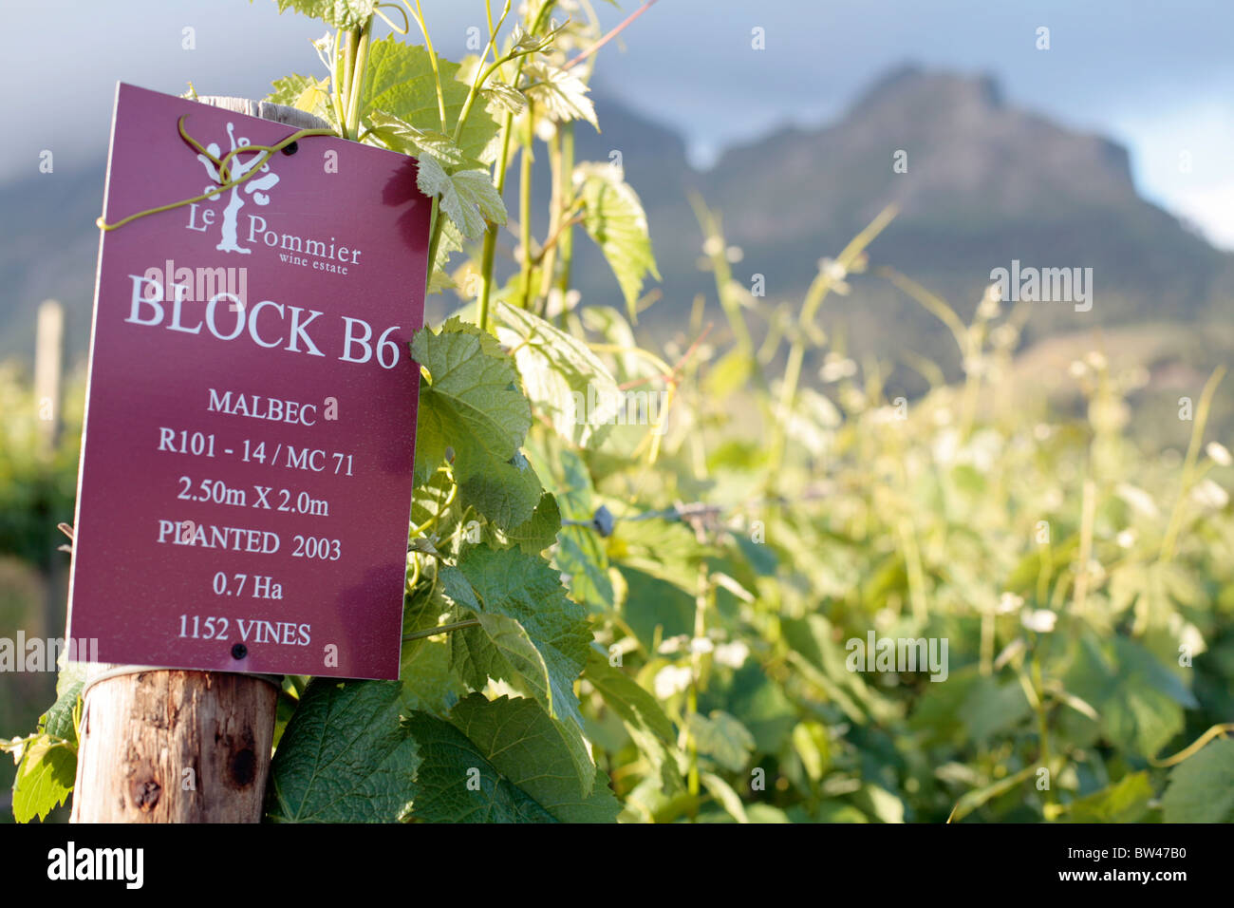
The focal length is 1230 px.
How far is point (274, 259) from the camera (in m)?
0.605
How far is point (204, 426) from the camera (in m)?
0.583
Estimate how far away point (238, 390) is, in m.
0.590
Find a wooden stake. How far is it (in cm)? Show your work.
Position in the image: (180, 710)
Edge pixels: (160, 820), (274, 107)
Apparent size = sqrt((274 - 160)**2 + (820 - 107)**2) = 722 px
Actual size ~ 33.6 cm
Depth = focal length * actual size / apparent size = 1230 * 33.6 / 722 = 57.2 cm
